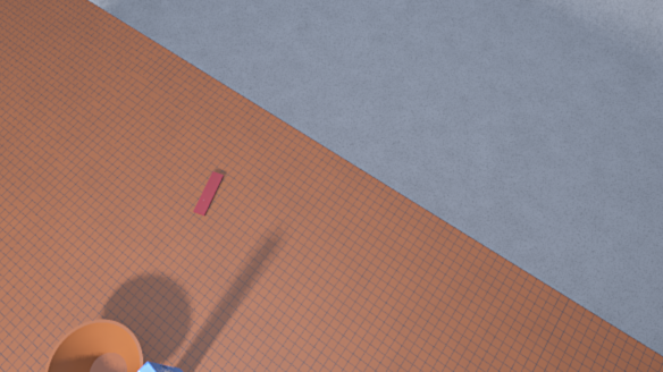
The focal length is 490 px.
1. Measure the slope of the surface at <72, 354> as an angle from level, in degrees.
54 degrees
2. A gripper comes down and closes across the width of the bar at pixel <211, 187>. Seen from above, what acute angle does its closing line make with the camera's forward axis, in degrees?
71 degrees
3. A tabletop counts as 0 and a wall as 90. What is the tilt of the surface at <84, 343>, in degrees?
54 degrees
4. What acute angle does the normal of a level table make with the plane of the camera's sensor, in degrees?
67 degrees
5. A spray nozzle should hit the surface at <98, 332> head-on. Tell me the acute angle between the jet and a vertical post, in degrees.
55 degrees
